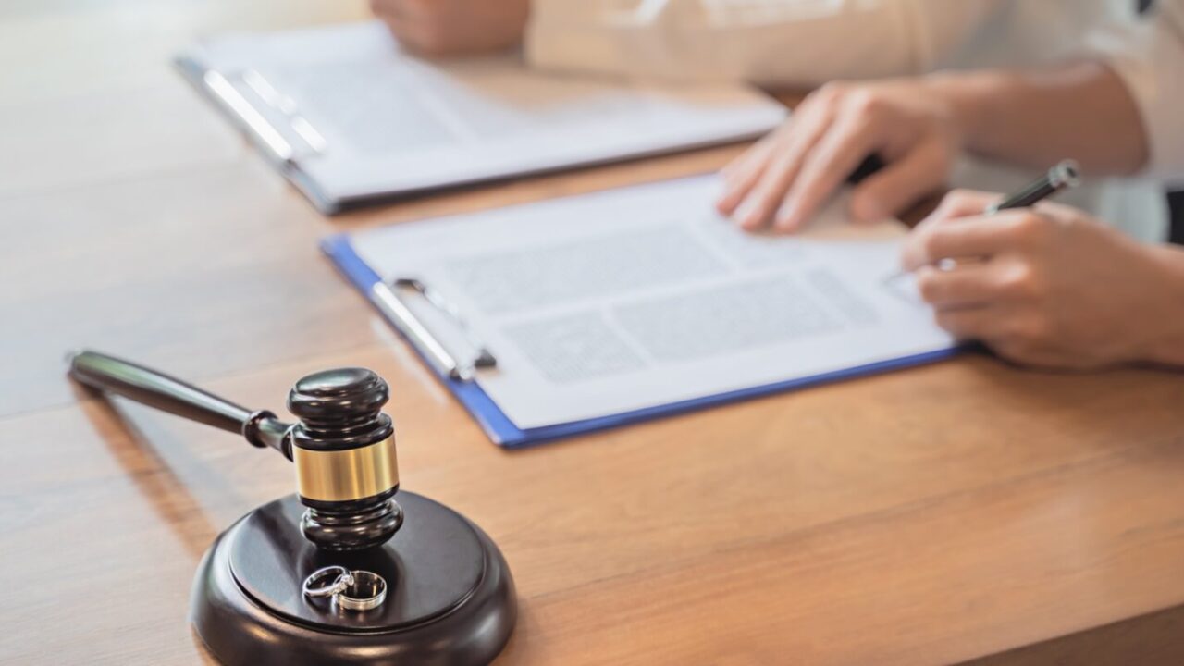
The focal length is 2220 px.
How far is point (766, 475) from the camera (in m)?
1.087
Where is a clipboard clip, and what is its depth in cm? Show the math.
Location: (426, 333)
Endpoints: (379, 281), (476, 370)
Span in pixels = sqrt((476 - 379)^2 + (370 - 281)^2) = 132 px
Physical span: about 7.1 cm
Depth = focal length * physical span / span in pixels = 2220 * 7.1 / 132 = 119.4 cm
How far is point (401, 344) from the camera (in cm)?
119.8
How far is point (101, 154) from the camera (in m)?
1.434
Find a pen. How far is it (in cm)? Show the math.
Location: (1019, 201)
Endpoints: (889, 283), (1077, 165)
Span in pixels = sqrt((1077 - 889)^2 + (283 - 165)^2) = 222 px
Physical span: about 12.3 cm
Depth = focal length * physical span / span in pixels = 2220 * 12.3 / 222 = 123.0 cm
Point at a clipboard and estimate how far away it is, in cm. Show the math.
Location: (577, 428)
Endpoints: (321, 248), (951, 357)
Span in pixels = sqrt((951 - 321)^2 + (357 - 248)^2) = 639 px
Physical span: about 33.3 cm
Depth = focal length * physical span / span in pixels = 2220 * 33.3 / 639 = 115.7 cm
